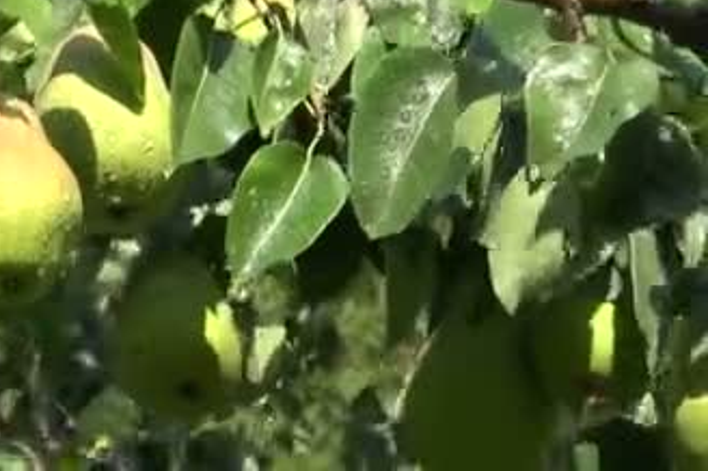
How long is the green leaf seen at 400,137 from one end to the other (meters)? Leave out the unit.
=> 0.07
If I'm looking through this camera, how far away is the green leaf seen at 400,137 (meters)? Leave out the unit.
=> 1.48
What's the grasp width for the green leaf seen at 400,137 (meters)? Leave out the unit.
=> 0.04
